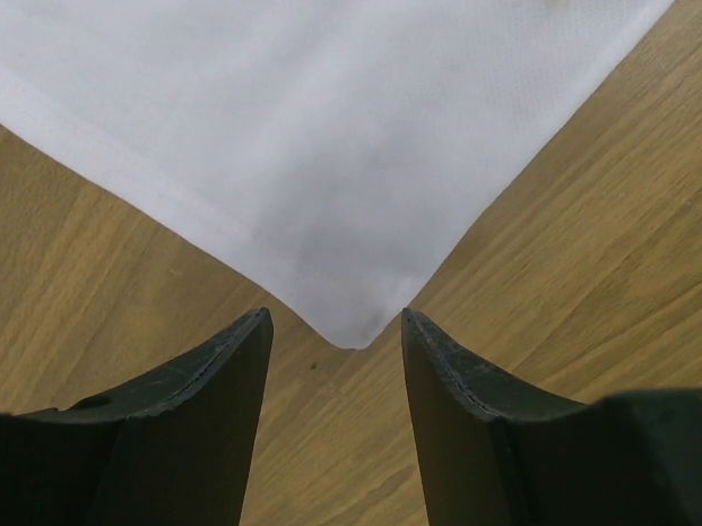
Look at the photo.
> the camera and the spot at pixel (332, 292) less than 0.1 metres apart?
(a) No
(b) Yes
a
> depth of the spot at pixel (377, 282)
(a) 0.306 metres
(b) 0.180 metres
b
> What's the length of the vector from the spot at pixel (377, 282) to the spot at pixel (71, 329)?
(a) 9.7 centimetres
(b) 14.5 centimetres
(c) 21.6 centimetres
b
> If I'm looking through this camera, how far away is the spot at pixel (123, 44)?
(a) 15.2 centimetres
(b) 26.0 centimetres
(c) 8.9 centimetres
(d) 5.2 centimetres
a
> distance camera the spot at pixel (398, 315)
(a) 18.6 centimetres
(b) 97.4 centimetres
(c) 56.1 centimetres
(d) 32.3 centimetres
a
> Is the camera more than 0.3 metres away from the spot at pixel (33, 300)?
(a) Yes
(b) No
b
